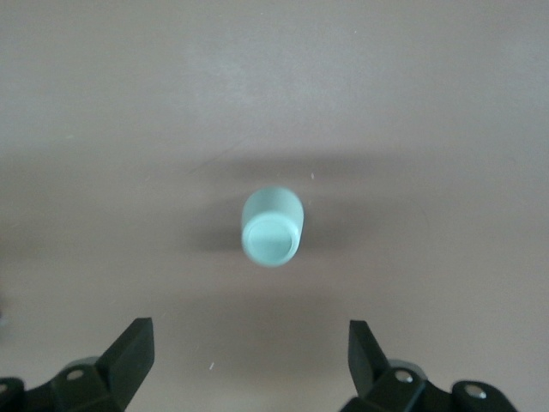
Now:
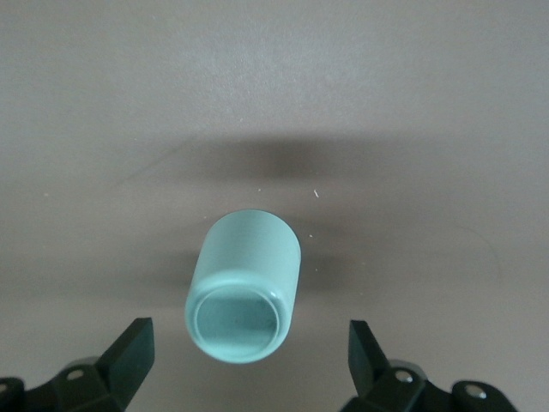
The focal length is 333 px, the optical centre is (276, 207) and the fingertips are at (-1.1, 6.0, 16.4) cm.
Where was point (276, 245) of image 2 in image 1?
[291, 204]
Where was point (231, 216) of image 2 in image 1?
[260, 190]
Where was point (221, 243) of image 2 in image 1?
[257, 202]
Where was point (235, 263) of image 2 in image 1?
[267, 208]
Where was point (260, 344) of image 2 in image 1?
[281, 252]
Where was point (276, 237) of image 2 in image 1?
[291, 200]
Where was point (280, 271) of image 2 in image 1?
[293, 216]
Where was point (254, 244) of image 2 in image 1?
[278, 202]
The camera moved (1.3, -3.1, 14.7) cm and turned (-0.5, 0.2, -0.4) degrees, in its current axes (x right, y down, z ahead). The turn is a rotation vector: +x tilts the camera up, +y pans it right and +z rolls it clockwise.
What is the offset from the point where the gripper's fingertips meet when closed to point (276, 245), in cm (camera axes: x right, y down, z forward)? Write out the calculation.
Same point in image 1: (291, 204)
Lens distortion: small
With the camera's turn undone = (291, 204) rotated by (0.5, -0.2, 0.4) degrees = (290, 201)
Shift in y = 201 - 245 = -44 px
Pixels from centre = 201 - 207 = -6 px
Depth = (focal length * move down - pixels from centre * move ahead) / shift = (333 * (-3.1) - (-6) * 14.7) / (-44) = (-1032.3 - (-88.2)) / (-44) = -944.1 / (-44) = 21.5 cm
Right of the camera = (x - centre x) * depth / focal length = (276 - 276) * 21.5 / 333 = 0.0 cm
Down from the camera = (y - centre y) * depth / focal length = (245 - 207) * 21.5 / 333 = 2.5 cm
From the fingertips = (right, down, depth) - fingertips = (0.0, 2.5, 21.5) - (-1.1, 6.0, 16.4) = (1.1, -3.5, 5.1) cm
Between the fingers? no
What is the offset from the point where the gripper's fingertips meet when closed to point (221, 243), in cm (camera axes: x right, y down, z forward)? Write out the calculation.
Same point in image 1: (257, 202)
Lens distortion: small
With the camera's turn undone = (257, 202) rotated by (0.5, -0.2, 0.4) degrees = (256, 199)
Shift in y = 199 - 243 = -44 px
Pixels from centre = 199 - 207 = -8 px
Depth = (focal length * move down - pixels from centre * move ahead) / shift = (333 * (-3.1) - (-8) * 14.7) / (-44) = (-1032.3 - (-117.6)) / (-44) = -914.7 / (-44) = 20.8 cm
Right of the camera = (x - centre x) * depth / focal length = (221 - 276) * 20.8 / 333 = -3.4 cm
Down from the camera = (y - centre y) * depth / focal length = (243 - 207) * 20.8 / 333 = 2.2 cm
From the fingertips = (right, down, depth) - fingertips = (-3.4, 2.2, 20.8) - (-1.1, 6.0, 16.4) = (-2.3, -3.8, 4.4) cm
Between the fingers? no
